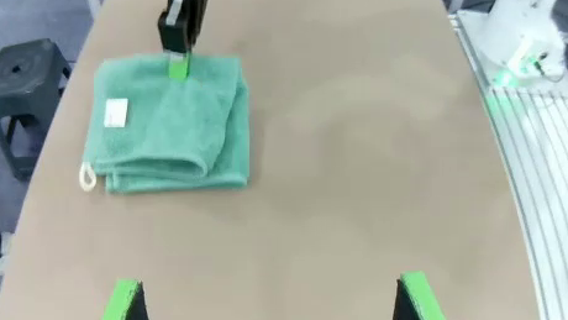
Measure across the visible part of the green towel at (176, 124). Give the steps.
Physical size ≈ 19.1 cm
Endpoints: (90, 124), (247, 124)
Size in pixels = 247 - 90 = 157 px
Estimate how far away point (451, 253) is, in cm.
46.2
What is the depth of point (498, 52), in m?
0.81
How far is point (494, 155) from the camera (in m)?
0.54
